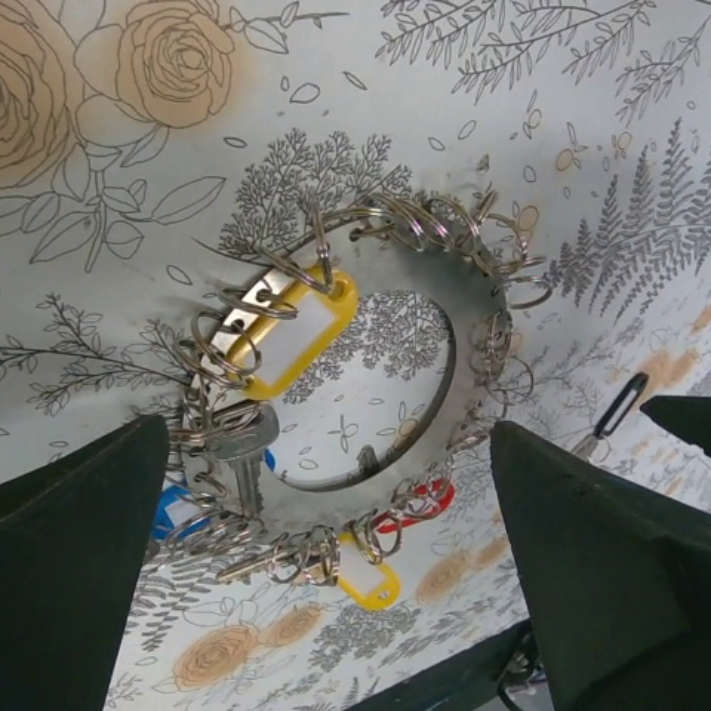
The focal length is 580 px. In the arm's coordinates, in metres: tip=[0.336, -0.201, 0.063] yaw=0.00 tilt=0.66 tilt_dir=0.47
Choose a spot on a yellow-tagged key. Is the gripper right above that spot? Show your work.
Yellow-tagged key: at (289, 344)
Where the gripper would land: (257, 362)
Error right in the picture ≈ 0.011 m
Error up in the picture ≈ 0.003 m
Picture right, in the arm's axes = (cos(yaw), sin(yaw)) = (cos(0.00), sin(0.00)) = (1.000, 0.000)
Picture up, in the arm's axes = (-sin(yaw), cos(yaw)) = (0.000, 1.000)
Move = error right × picture right + error up × picture up = 0.011 × (1.000, 0.000) + 0.003 × (0.000, 1.000) = (0.011, 0.003) m
Goal = tip + move = (0.336, -0.201) + (0.011, 0.003) = (0.347, -0.198) m
Length of the move = √(0.011² + 0.003²) = 0.011 m
Lined up (within 0.02 m)? 0.011 < 0.02, so yes
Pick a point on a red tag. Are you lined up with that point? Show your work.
Red tag: at (384, 525)
Where the gripper would land: (257, 362)
Error right in the picture ≈ 0.060 m
Error up in the picture ≈ -0.119 m
Picture right, in the arm's axes = (cos(yaw), sin(yaw)) = (cos(0.00), sin(0.00)) = (1.000, 0.000)
Picture up, in the arm's axes = (-sin(yaw), cos(yaw)) = (0.000, 1.000)
Move = error right × picture right + error up × picture up = 0.060 × (1.000, 0.000) + (-0.119) × (0.000, 1.000) = (0.060, -0.119) m
Goal = tip + move = (0.336, -0.201) + (0.060, -0.119) = (0.396, -0.320) m
Length of the move = √(0.060² + (-0.119)²) = 0.133 m
Lined up (within 0.02 m)? 0.133 ≥ 0.02, so no
